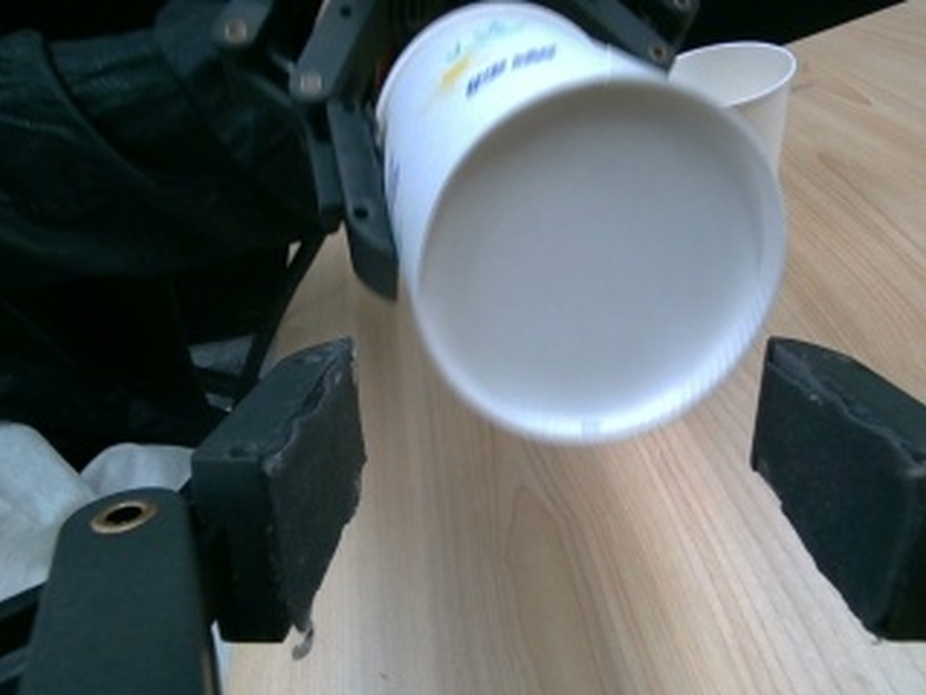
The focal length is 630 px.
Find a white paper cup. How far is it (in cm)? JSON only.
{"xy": [583, 195], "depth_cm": 8.9}
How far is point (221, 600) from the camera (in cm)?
6.7
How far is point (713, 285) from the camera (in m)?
0.099
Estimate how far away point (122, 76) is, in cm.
24.5
